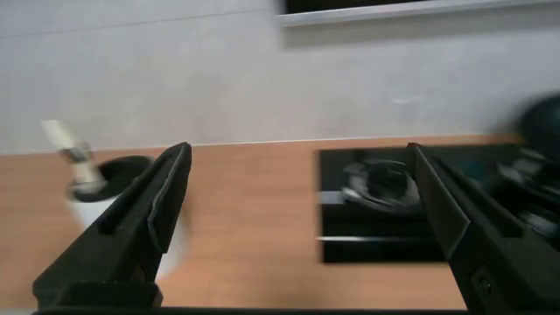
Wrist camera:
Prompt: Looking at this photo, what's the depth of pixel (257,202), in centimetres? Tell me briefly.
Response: I'd say 67.2 cm.

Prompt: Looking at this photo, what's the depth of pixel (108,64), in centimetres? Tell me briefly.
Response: I'd say 85.4 cm.

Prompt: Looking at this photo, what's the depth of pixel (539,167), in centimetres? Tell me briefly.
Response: I'd say 58.7 cm.

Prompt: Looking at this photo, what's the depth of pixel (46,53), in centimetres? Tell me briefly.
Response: I'd say 85.6 cm.

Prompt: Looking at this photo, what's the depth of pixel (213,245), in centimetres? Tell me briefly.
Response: I'd say 57.6 cm.

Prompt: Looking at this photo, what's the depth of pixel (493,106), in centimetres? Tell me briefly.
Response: I'd say 79.7 cm.

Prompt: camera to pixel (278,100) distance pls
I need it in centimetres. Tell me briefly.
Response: Depth: 85.7 cm.

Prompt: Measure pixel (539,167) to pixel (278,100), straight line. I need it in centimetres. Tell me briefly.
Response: roughly 64.2 cm

